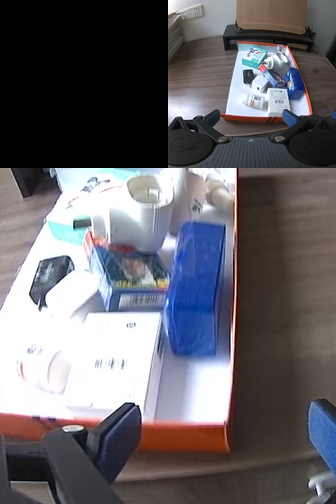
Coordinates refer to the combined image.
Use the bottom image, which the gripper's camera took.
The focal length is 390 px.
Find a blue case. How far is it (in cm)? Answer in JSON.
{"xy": [199, 284], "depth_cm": 25.2}
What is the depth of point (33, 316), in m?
0.320
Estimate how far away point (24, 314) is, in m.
0.324
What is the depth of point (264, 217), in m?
0.386
